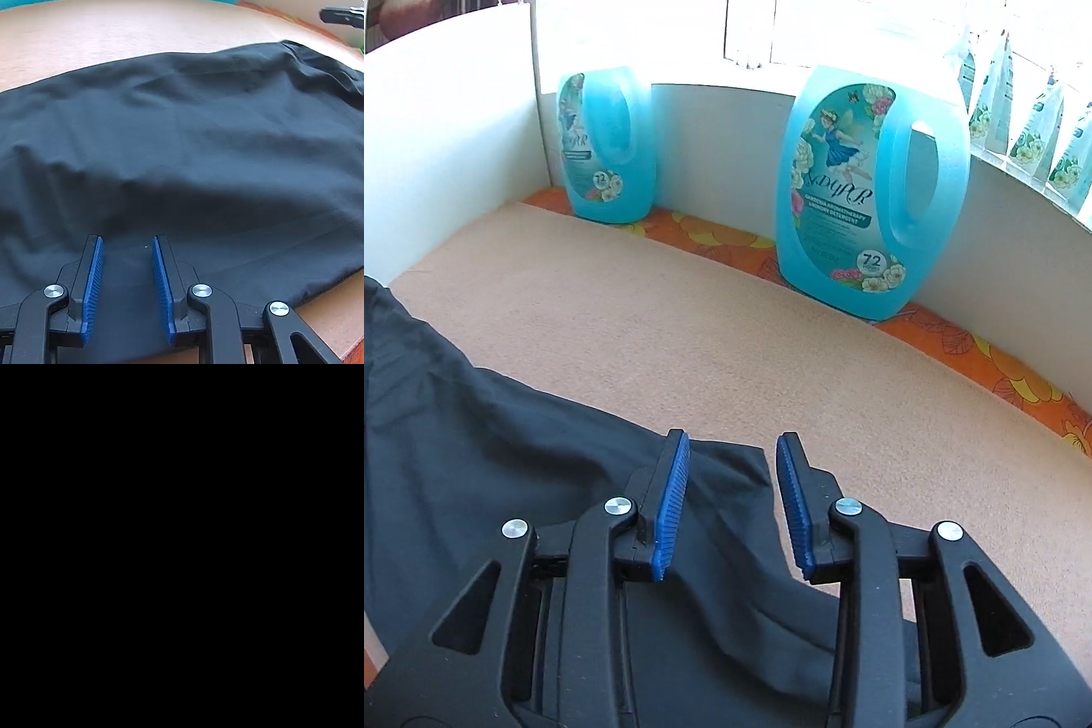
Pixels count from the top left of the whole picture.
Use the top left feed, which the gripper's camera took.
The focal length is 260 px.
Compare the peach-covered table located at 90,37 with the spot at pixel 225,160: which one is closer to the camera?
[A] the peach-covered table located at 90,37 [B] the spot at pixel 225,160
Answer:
[B] the spot at pixel 225,160
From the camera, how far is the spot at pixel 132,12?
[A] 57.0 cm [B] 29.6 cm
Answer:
[B] 29.6 cm
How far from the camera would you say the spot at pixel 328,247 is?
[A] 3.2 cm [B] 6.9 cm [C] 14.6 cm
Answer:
[C] 14.6 cm
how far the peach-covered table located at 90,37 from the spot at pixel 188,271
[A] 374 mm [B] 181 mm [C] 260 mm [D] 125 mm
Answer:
[C] 260 mm
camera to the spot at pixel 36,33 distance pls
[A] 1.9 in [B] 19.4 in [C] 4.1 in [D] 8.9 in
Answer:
[D] 8.9 in
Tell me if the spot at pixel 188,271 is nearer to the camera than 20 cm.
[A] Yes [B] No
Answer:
[A] Yes
